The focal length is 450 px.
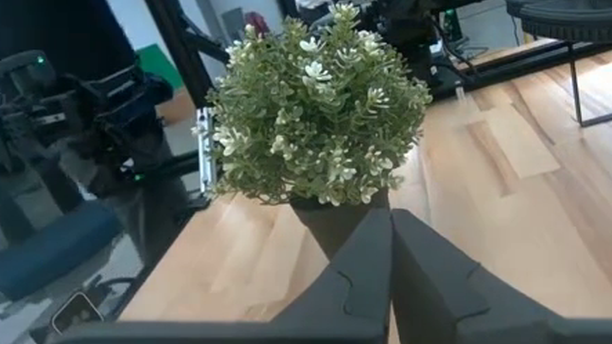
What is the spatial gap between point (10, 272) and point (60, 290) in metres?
0.171

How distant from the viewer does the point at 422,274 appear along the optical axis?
0.074m

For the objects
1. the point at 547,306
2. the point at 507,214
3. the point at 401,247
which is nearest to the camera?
the point at 401,247

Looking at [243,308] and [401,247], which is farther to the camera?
[243,308]

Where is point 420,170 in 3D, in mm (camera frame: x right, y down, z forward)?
(138, -2, 526)

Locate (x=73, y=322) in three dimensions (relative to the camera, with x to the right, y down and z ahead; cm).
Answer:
(-21.2, 13.8, 44.1)

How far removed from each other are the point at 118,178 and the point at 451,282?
925 mm

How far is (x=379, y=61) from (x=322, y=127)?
61 mm

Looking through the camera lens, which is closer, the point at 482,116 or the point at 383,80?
the point at 383,80

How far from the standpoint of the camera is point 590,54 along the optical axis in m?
0.645

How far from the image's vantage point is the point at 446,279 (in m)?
0.068

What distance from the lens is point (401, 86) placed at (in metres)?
0.310

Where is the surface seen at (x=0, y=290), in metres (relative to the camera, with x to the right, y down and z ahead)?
(-1.014, 0.394, 1.617)

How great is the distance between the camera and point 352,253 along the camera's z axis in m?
0.079

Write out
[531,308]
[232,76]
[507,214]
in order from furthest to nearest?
[507,214]
[232,76]
[531,308]

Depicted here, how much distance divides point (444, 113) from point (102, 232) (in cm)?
154.8

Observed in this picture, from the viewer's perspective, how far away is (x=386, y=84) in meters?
0.303

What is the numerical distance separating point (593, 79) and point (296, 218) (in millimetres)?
439

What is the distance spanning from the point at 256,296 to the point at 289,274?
36 millimetres

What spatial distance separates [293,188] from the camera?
1.080ft

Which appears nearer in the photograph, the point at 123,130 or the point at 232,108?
the point at 232,108

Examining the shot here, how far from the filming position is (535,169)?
432 mm

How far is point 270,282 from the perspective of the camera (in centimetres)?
44.1
